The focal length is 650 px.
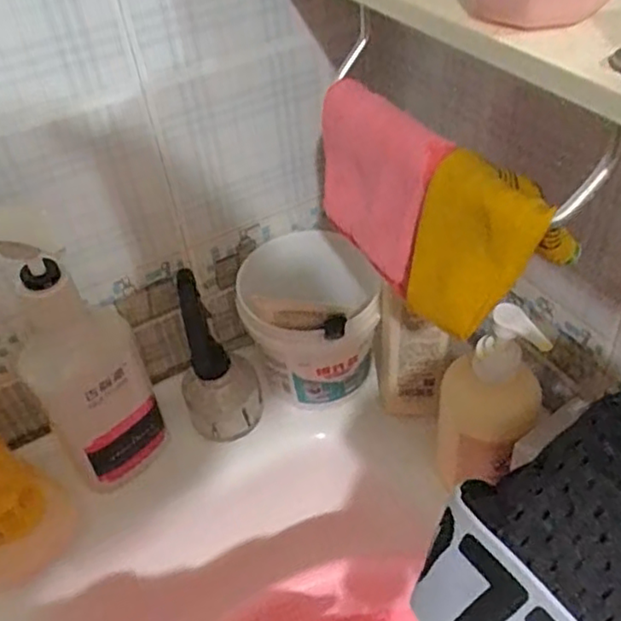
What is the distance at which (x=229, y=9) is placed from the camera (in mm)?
451

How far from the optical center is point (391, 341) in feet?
1.70

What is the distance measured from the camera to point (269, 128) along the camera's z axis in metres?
0.53

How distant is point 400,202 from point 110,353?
0.24 m

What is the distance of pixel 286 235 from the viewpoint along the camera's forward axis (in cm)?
58.8

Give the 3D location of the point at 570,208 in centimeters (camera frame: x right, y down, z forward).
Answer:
(11.9, -4.7, 29.7)

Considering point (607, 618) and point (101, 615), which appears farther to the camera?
point (101, 615)

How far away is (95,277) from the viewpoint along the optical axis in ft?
1.77

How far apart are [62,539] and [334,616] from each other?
240 millimetres

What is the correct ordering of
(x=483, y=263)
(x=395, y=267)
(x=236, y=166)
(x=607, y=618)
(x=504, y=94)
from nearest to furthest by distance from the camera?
(x=607, y=618) < (x=483, y=263) < (x=395, y=267) < (x=504, y=94) < (x=236, y=166)

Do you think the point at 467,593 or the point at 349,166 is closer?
the point at 467,593

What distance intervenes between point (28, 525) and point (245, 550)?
191 millimetres

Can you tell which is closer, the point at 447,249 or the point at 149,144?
the point at 447,249

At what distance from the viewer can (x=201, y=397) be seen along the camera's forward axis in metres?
0.56

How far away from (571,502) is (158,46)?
15.32 inches

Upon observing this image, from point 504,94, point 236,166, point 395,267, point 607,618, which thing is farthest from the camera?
point 236,166

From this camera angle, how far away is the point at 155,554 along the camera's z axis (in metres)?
0.57

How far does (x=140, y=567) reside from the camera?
0.56 m

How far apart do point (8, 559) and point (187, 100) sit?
395 mm

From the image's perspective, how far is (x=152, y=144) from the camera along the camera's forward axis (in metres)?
0.49

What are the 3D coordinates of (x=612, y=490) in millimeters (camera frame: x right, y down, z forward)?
(85, 51, 182)

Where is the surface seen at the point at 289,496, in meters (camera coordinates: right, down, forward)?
(-0.020, 0.175, 0.607)

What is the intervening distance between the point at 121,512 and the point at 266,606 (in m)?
0.17
